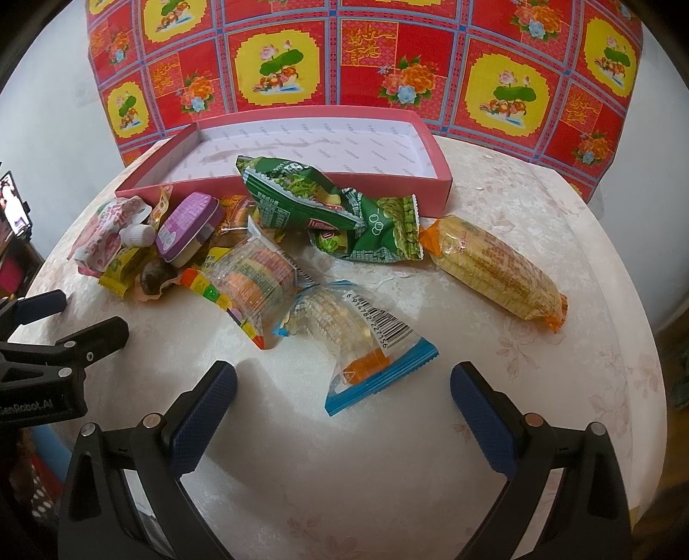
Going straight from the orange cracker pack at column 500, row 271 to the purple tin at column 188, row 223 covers 6.4 inches.
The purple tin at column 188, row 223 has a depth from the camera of 4.9 inches.
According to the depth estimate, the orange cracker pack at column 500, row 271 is 4.5 inches from the camera.
